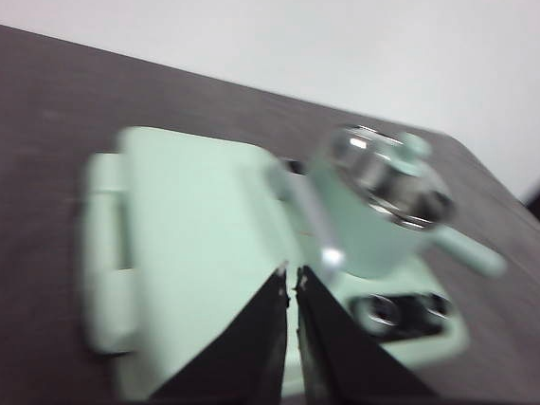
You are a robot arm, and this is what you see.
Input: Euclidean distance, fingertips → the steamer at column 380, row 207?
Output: 11.1 in
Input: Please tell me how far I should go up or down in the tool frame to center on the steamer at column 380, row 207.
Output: 3.6 in down
